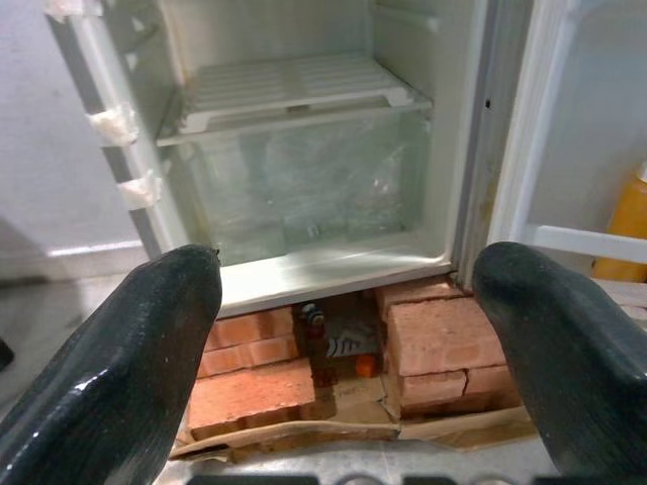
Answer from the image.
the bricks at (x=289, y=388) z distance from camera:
67.2 cm
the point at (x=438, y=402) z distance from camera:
63.2 cm
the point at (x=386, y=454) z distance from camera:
64.8 cm
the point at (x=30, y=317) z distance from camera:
92.6 cm
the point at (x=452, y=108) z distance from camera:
52.4 cm
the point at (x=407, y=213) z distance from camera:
68.1 cm
